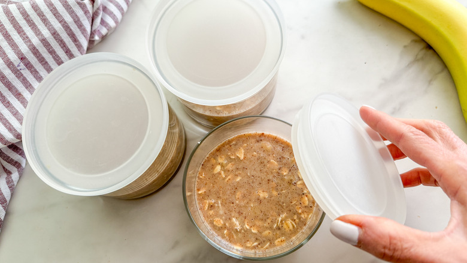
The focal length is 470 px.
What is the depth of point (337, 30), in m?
0.338
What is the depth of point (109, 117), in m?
0.274
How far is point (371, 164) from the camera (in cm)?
27.5
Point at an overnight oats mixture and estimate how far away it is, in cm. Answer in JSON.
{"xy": [253, 193], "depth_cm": 30.0}
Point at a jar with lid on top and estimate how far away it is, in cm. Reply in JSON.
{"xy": [102, 128], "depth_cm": 27.3}
